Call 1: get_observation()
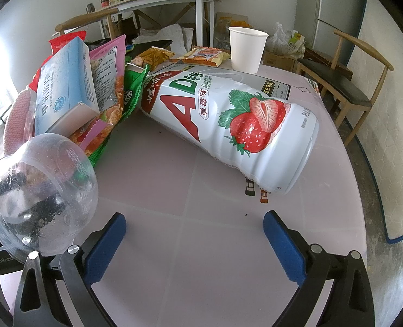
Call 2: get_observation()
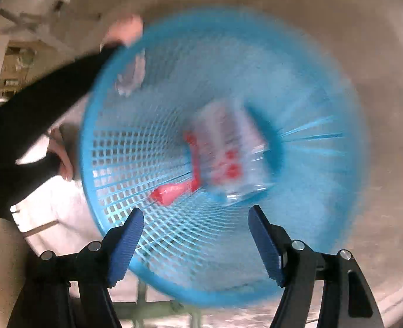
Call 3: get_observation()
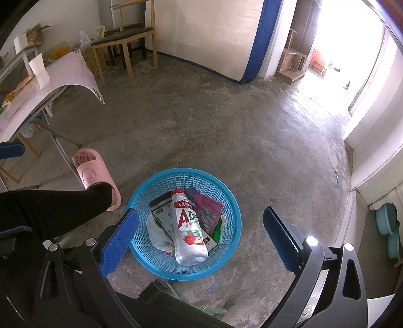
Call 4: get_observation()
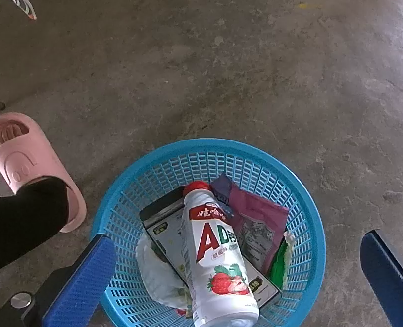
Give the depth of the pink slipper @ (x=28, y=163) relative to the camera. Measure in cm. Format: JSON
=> {"estimate_cm": 46.6}
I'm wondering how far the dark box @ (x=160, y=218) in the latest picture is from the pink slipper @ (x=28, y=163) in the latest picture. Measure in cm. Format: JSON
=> {"estimate_cm": 25.8}
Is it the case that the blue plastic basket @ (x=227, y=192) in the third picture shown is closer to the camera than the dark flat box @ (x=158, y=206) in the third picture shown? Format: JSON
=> {"estimate": true}
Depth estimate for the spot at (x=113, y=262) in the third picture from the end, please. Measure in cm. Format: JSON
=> {"estimate_cm": 6.6}
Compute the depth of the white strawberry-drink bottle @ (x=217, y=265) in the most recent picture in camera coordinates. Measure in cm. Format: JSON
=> {"estimate_cm": 29.6}
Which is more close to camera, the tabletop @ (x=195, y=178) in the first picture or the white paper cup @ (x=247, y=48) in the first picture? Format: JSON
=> {"estimate": "tabletop"}
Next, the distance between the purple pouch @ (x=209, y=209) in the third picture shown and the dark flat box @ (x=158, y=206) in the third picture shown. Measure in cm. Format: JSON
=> {"estimate_cm": 13.7}
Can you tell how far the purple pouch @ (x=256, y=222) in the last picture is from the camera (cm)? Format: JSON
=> {"estimate_cm": 38.4}
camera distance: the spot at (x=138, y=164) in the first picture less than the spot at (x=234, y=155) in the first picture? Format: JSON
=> {"estimate": false}
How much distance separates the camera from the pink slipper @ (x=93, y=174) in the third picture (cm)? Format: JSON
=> {"estimate_cm": 43.1}
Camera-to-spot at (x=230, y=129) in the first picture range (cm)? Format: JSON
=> {"estimate_cm": 9.9}
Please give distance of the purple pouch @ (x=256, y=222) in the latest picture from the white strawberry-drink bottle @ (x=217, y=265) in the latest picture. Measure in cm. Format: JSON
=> {"estimate_cm": 10.7}
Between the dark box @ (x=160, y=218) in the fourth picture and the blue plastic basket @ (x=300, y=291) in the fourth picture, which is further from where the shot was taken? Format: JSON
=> {"estimate": "dark box"}
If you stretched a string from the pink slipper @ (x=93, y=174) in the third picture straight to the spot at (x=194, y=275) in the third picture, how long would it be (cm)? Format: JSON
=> {"estimate_cm": 43.3}
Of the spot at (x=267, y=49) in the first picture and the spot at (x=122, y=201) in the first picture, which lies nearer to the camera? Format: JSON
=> {"estimate": "spot at (x=122, y=201) in the first picture"}
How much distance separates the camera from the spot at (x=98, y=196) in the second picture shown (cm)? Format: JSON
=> {"estimate_cm": 15.3}
